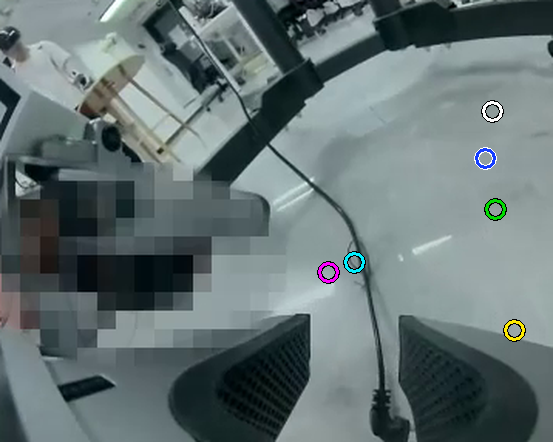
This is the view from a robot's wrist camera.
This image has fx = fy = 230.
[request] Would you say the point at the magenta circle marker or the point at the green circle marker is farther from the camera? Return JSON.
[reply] {"estimate": "point at the magenta circle marker"}
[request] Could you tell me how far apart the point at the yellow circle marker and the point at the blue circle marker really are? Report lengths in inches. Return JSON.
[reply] {"estimate_in": 6.9}
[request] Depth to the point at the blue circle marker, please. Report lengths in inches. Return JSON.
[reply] {"estimate_in": 6.8}
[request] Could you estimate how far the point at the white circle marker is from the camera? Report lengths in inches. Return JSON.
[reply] {"estimate_in": 7.6}
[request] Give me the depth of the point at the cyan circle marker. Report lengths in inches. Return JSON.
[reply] {"estimate_in": 8.7}
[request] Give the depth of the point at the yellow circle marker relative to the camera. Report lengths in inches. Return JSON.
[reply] {"estimate_in": 3.7}
